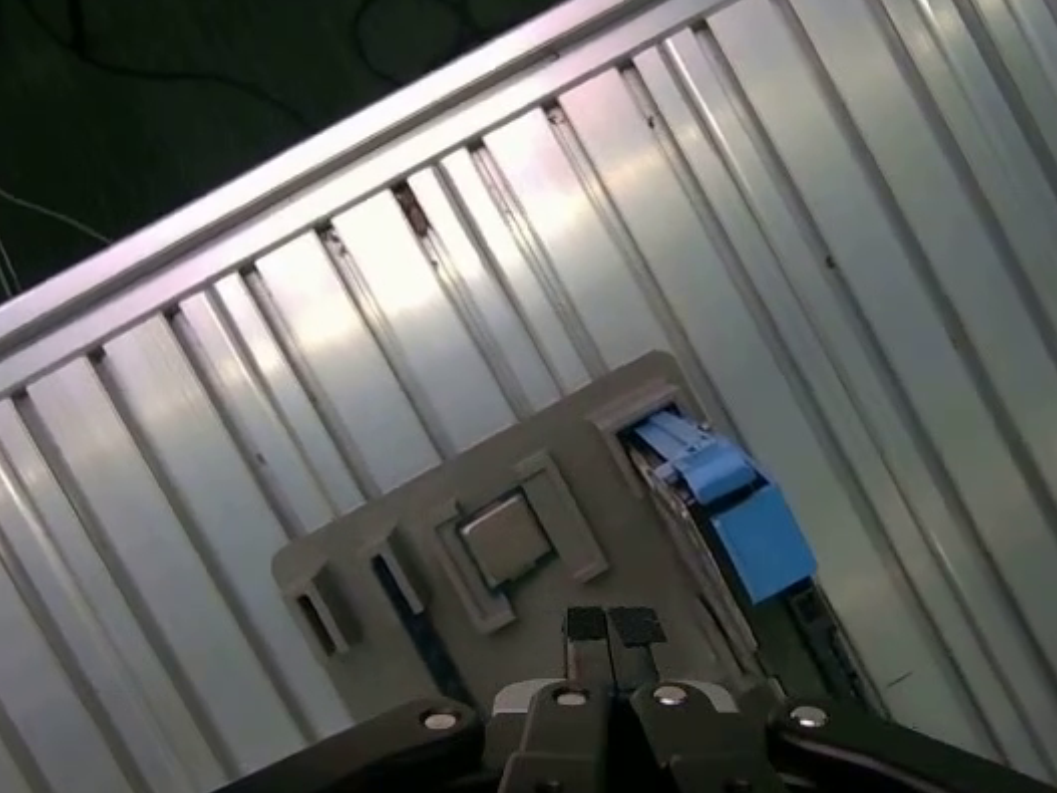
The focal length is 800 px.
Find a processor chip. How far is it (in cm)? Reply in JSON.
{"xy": [506, 541], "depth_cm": 35.5}
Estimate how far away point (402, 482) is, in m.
0.369
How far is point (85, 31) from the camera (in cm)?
117.6
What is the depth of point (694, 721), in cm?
10.8
